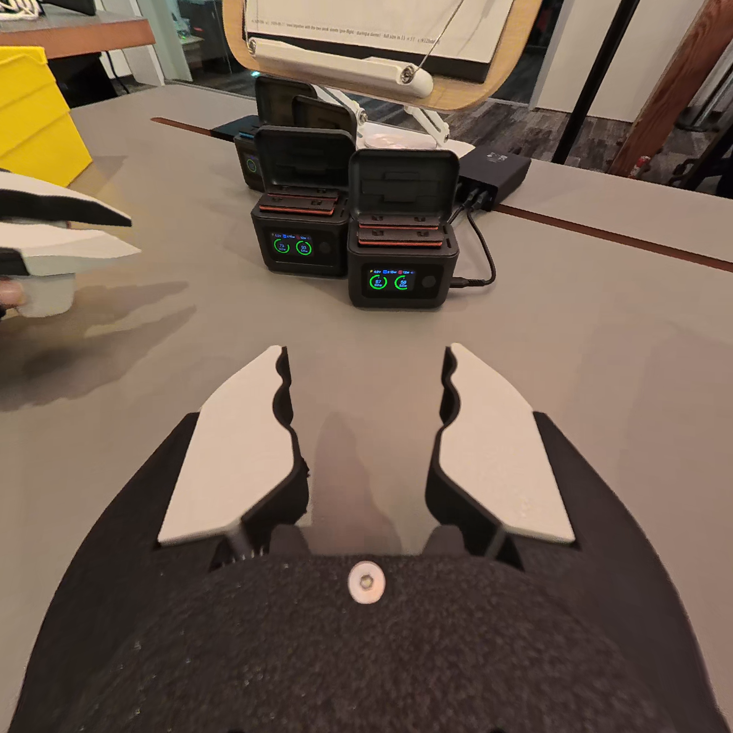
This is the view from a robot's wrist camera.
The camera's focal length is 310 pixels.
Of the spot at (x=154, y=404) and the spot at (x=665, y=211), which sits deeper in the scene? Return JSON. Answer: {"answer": "spot at (x=665, y=211)"}
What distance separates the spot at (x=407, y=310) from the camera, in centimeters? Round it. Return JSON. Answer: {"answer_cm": 24}
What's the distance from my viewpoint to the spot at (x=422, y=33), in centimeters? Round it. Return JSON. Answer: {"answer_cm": 26}
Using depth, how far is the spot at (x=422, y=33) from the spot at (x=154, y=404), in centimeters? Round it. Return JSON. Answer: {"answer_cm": 36}
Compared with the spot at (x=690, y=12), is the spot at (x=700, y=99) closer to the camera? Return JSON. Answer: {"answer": false}
